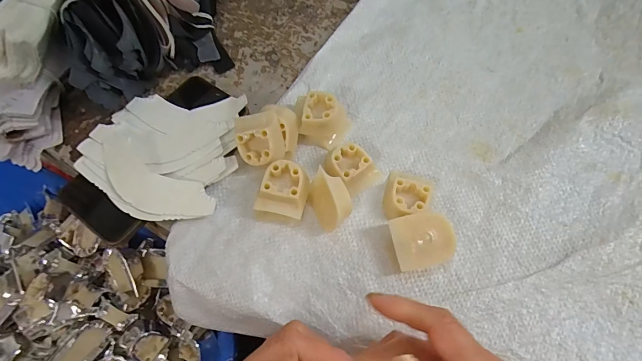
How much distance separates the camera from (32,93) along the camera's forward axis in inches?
12.32

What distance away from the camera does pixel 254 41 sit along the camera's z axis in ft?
1.213

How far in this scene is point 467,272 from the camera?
25.8cm

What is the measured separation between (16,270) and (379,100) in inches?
15.52

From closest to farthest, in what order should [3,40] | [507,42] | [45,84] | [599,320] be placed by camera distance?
1. [599,320]
2. [3,40]
3. [45,84]
4. [507,42]

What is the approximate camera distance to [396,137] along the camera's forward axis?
1.017 ft

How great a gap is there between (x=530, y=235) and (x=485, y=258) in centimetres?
4.3

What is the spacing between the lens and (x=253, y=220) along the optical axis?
0.278 m

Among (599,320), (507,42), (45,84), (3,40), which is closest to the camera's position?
(599,320)

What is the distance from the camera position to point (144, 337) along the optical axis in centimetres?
33.7

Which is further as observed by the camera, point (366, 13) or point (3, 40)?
point (366, 13)

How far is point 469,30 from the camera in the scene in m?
0.363

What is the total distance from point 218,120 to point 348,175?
12.7 centimetres

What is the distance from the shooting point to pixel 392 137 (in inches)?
12.21

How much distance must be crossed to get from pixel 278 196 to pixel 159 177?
0.103 meters

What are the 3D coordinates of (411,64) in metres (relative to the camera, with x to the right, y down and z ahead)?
(0.092, -0.117, 0.341)

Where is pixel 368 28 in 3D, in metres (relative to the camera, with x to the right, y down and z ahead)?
(0.051, -0.163, 0.363)

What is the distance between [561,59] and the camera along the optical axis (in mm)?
343

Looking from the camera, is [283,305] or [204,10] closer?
[283,305]

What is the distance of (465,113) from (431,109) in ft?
0.106

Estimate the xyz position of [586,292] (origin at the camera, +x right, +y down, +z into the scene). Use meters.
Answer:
(0.195, 0.083, 0.249)

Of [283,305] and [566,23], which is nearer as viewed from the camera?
[283,305]

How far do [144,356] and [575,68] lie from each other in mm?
518
